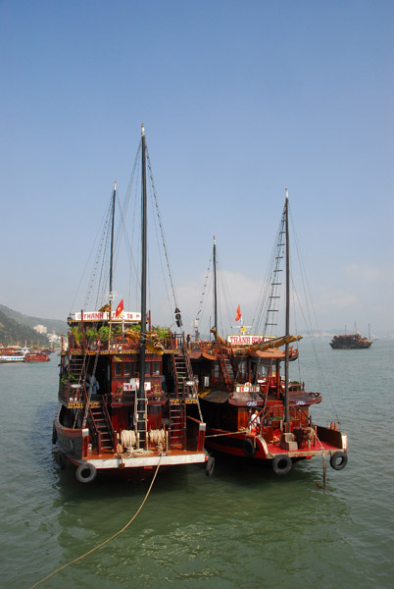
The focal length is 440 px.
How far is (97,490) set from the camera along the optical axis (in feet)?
63.0

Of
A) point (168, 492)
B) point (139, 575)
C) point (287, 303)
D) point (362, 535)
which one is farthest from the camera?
point (287, 303)

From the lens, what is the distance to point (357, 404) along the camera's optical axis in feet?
142

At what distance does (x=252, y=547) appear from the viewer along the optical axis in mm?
14656

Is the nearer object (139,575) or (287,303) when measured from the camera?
(139,575)

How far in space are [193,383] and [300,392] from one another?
7.55 meters

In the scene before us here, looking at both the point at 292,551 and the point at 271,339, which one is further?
the point at 271,339

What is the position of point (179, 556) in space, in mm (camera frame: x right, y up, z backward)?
(-543, -8272, -14070)

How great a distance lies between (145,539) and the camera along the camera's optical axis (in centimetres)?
1509

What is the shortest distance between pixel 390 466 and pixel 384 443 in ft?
16.4

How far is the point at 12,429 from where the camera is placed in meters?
33.9

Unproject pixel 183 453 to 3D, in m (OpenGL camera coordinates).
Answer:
(-0.56, -6.75, -18.94)

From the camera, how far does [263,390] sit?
25188 mm

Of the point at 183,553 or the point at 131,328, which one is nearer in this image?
the point at 183,553

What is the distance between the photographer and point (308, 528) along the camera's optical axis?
1619 centimetres

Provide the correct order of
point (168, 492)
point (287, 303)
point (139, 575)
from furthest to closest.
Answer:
point (287, 303), point (168, 492), point (139, 575)

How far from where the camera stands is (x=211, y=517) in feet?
55.6

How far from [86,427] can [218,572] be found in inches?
363

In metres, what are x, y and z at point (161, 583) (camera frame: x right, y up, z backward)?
(-1.01, -8.16, -12.56)

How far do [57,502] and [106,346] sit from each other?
23.7 feet

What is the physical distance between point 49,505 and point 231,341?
44.8 feet

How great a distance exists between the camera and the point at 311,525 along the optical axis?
16438mm

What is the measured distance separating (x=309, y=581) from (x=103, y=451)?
9.74m
